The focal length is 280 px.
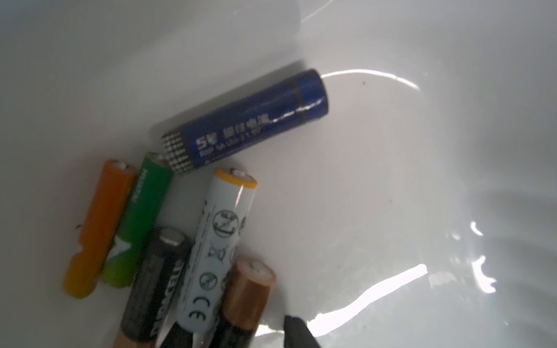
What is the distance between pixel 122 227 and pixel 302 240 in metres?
0.058

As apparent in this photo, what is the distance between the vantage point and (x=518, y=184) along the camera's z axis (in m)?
0.095

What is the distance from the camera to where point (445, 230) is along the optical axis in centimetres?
9.8

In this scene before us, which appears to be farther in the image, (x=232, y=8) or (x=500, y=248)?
(x=500, y=248)

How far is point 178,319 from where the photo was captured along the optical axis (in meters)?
0.086

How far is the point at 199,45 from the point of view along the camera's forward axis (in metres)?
0.077

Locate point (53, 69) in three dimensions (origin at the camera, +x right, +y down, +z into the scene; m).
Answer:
(-0.068, -0.030, 0.073)

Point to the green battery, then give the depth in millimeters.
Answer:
[142, 218], 82 millimeters

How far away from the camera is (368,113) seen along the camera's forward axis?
0.284ft

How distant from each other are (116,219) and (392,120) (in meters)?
0.089

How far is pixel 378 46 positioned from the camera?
0.269 feet

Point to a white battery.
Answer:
(219, 244)

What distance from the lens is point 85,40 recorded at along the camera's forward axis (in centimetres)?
7.3

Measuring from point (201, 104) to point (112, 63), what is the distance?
0.094ft

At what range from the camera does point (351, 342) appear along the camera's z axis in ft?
0.344

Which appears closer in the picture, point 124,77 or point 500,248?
point 124,77

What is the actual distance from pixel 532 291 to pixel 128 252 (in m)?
0.132

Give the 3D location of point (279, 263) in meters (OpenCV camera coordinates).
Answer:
(-0.001, 0.028, 0.096)

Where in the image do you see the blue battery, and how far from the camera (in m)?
(249,119), 0.077 m

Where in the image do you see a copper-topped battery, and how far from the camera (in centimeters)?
(243, 299), 8.5 centimeters
